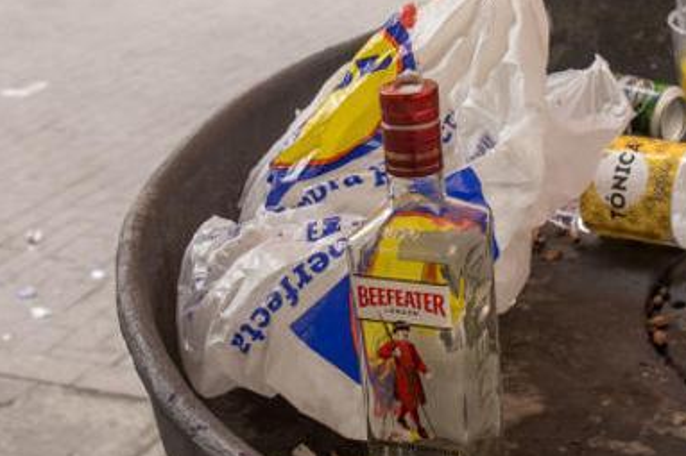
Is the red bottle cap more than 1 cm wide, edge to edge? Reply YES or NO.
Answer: YES
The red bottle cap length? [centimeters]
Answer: 5.7 cm end to end.
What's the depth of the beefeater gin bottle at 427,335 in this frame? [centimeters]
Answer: About 117.9 cm from the camera.
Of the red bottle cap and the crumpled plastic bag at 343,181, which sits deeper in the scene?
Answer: The crumpled plastic bag.
